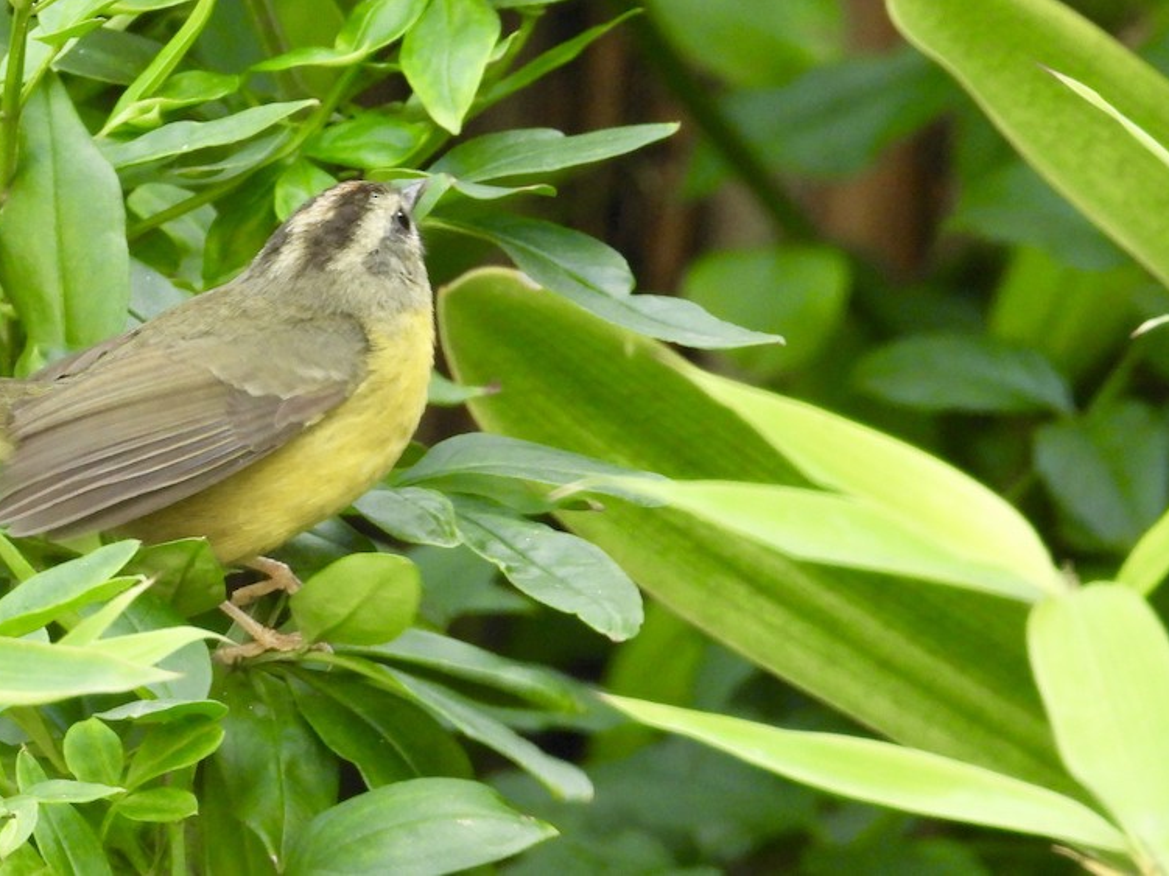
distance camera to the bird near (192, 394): 0.48m
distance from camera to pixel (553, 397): 0.50m
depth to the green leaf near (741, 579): 0.50m
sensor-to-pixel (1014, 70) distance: 0.51m
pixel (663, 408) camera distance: 0.50m
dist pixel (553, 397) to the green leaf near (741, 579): 0.04m
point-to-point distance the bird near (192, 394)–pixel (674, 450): 0.08m
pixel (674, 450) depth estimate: 0.50m
